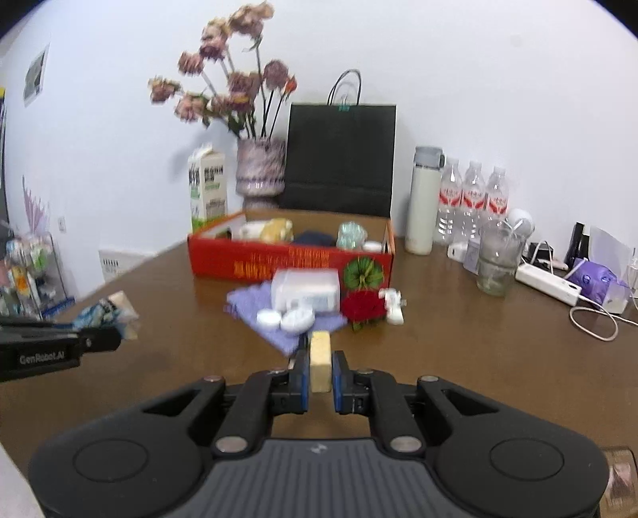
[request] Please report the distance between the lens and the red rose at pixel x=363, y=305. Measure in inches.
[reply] 14.1in
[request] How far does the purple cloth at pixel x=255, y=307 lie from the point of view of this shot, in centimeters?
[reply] 37.9cm
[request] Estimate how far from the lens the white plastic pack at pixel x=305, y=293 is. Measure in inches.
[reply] 14.0in
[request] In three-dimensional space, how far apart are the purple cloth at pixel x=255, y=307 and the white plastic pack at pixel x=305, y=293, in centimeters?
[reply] 7.3cm
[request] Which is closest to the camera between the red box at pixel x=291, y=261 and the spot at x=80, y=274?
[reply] The red box at pixel x=291, y=261
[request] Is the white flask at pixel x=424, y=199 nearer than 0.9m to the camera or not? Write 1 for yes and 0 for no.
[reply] 1
